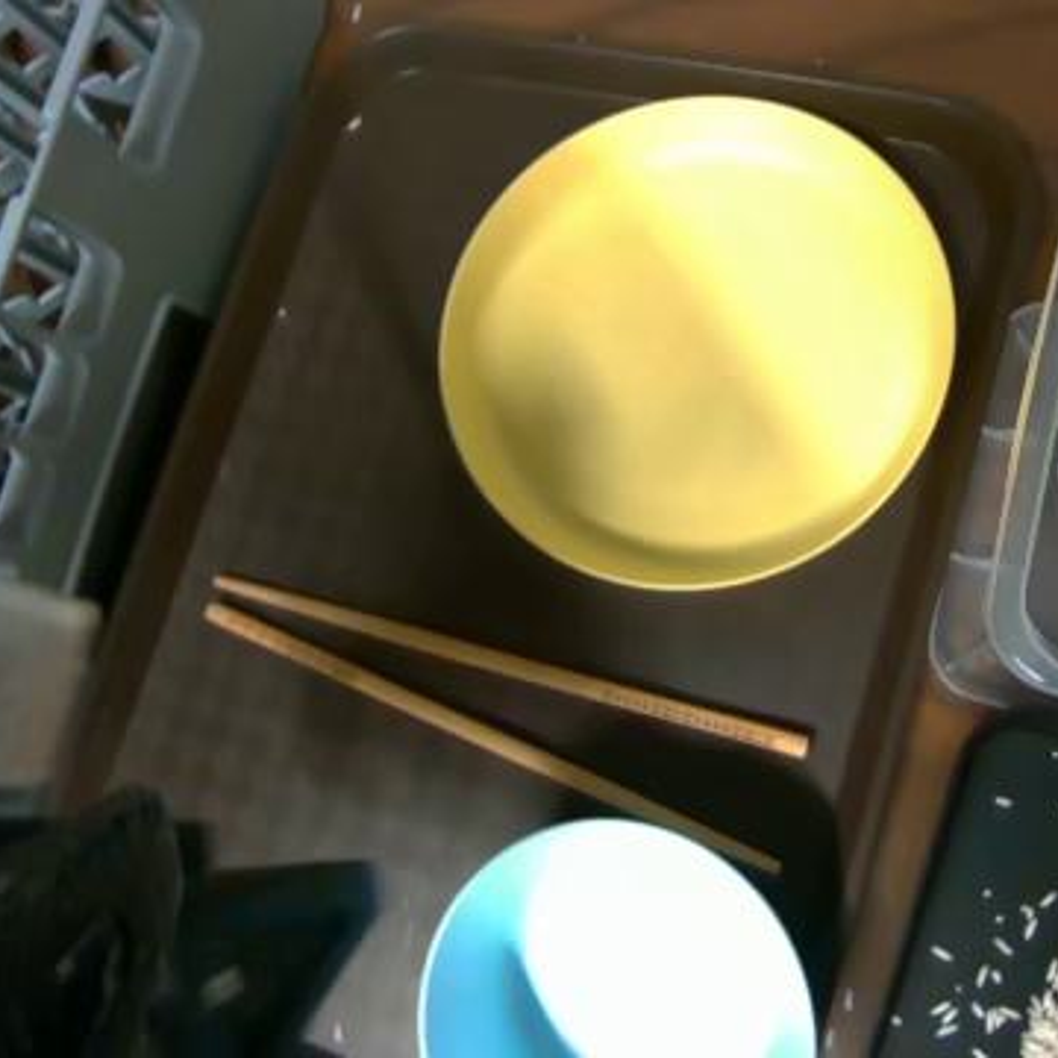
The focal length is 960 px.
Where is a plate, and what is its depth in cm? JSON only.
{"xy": [697, 321], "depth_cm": 36.2}
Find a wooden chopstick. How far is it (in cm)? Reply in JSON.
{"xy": [697, 718], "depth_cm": 33.5}
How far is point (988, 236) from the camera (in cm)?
34.6
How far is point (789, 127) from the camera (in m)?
0.354
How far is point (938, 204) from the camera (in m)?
0.353
